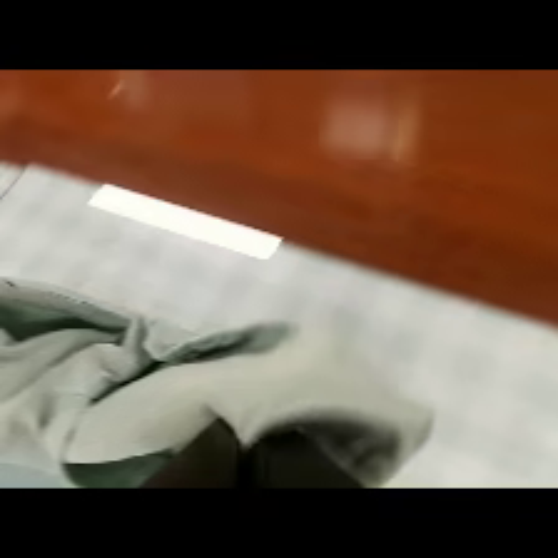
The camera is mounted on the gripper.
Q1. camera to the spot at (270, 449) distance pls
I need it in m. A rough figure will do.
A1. 0.16 metres.

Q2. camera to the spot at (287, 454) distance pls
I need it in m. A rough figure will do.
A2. 0.15 metres.

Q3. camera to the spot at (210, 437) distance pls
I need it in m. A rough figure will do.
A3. 0.16 metres.

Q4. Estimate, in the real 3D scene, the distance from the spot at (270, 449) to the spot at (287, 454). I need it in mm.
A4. 7 millimetres.

